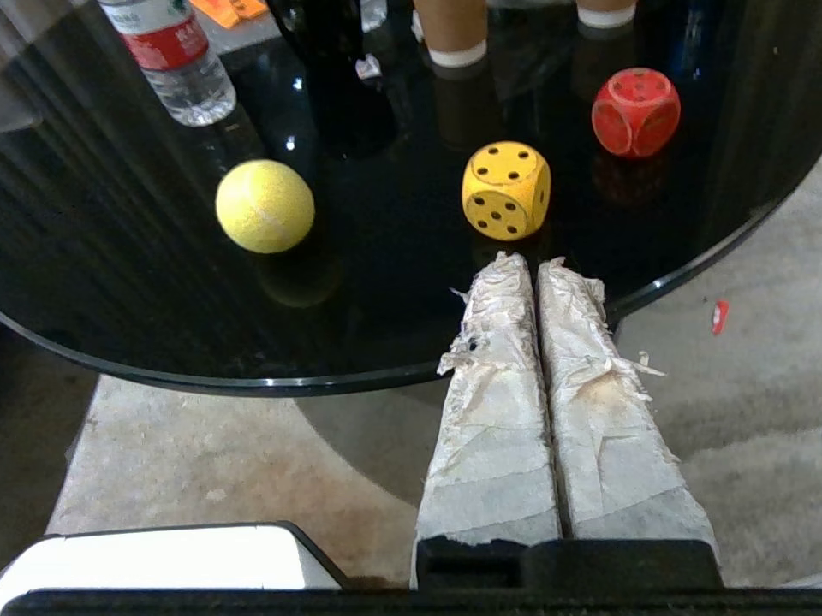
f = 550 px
Say the depth of the yellow die at (x=506, y=190). Roughly is fine.
roughly 0.35 m
Is the yellow die at (x=506, y=190) small enough across to fit a 0.1 m opening?
yes
Edge to edge, how wide is the tennis ball? Roughly is fine.
roughly 0.07 m
narrower than 0.08 m, the red die at (x=636, y=111)?
yes
What's the depth of the red die at (x=636, y=111) in this frame? Roughly is fine.
roughly 0.39 m
